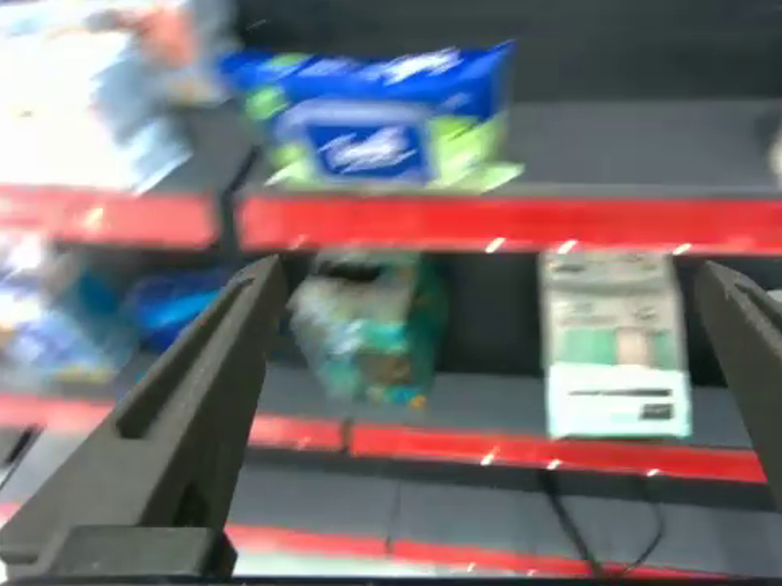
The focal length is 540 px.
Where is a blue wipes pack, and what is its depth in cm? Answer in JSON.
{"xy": [377, 122], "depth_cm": 35.6}
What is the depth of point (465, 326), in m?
0.79
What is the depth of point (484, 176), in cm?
40.1
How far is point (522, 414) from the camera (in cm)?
69.6
